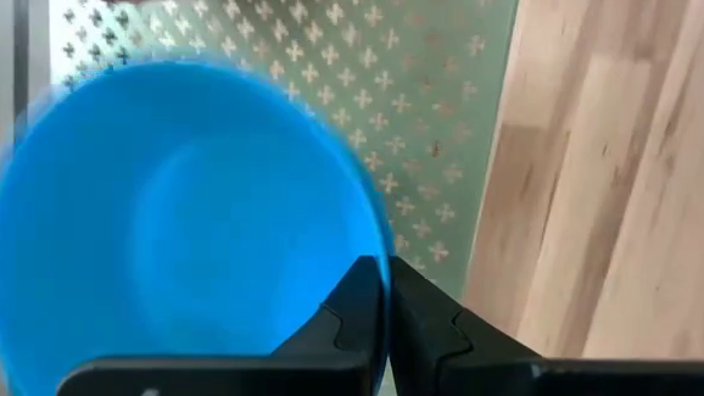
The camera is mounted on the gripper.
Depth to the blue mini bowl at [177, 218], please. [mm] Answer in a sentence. In this image, the depth of the blue mini bowl at [177, 218] is roughly 132 millimeters.
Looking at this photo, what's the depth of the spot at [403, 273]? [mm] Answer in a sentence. From the viewpoint of this photo, the spot at [403, 273] is 93 millimeters away.
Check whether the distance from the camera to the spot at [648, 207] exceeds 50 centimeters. no
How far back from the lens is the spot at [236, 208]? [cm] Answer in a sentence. From where the picture was taken, the spot at [236, 208] is about 12.8 centimeters away.
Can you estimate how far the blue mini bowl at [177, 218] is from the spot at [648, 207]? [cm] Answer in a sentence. In the real scene, the spot at [648, 207] and the blue mini bowl at [177, 218] are separated by 26.1 centimeters, point to point.
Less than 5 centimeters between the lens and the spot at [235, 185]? no
